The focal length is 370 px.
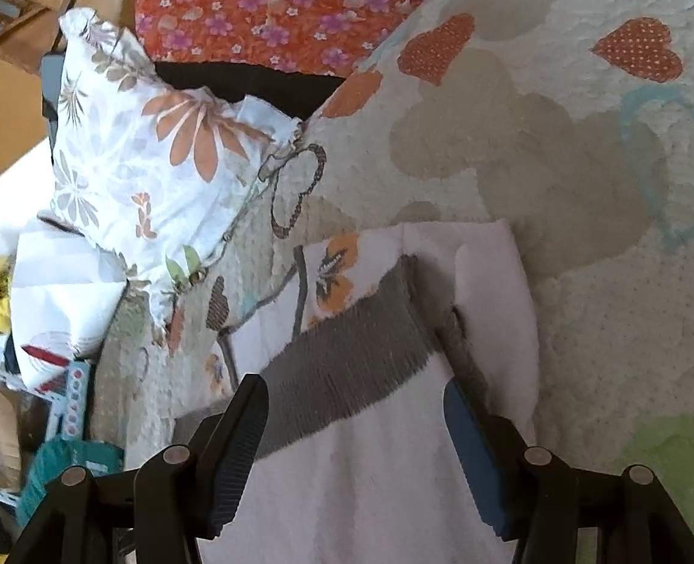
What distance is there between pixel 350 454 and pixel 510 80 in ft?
0.82

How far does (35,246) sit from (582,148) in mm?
1045

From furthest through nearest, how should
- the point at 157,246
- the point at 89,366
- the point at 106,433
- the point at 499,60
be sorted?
1. the point at 89,366
2. the point at 106,433
3. the point at 157,246
4. the point at 499,60

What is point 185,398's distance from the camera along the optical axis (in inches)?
18.52

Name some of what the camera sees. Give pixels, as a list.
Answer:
- ribbed grey-brown band (349,369)
- small pale pink garment (397,509)

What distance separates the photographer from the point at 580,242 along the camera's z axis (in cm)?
15.1

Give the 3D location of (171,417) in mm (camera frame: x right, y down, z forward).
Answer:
(-262, 201, 487)

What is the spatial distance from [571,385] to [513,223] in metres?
0.09

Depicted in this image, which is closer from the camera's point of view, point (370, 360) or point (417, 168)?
point (370, 360)

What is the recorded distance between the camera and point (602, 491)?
0.06 m

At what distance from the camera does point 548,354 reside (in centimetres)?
14.9

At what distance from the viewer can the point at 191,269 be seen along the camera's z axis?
0.53m

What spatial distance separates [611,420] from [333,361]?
0.510 feet

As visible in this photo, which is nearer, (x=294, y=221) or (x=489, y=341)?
(x=489, y=341)

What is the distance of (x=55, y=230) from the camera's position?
72.6 centimetres

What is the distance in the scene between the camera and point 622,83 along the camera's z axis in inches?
5.64

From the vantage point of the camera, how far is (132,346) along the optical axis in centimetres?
76.6

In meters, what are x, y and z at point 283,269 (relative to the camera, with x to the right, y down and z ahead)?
(-0.059, -0.011, 0.345)
